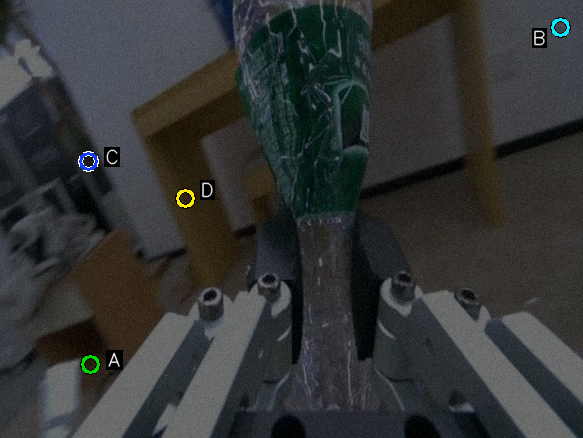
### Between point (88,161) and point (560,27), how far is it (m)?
Approx. 3.01 m

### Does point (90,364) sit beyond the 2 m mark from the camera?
No

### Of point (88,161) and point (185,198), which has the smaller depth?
Point (185,198)

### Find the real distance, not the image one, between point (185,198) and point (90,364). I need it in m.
Approx. 0.72 m

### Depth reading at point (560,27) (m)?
Approx. 1.20 m

